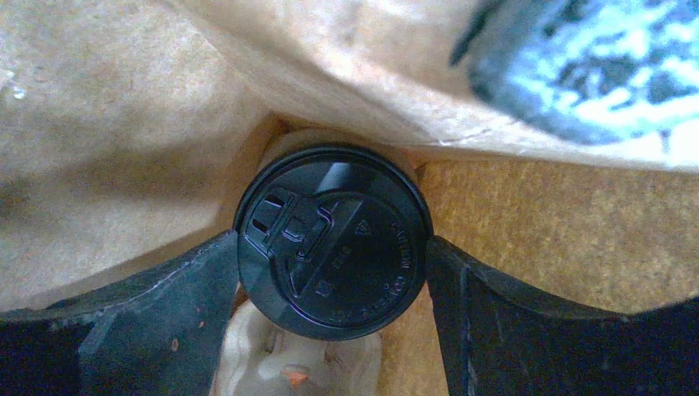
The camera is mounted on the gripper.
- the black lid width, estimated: 76 mm
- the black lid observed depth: 136 mm
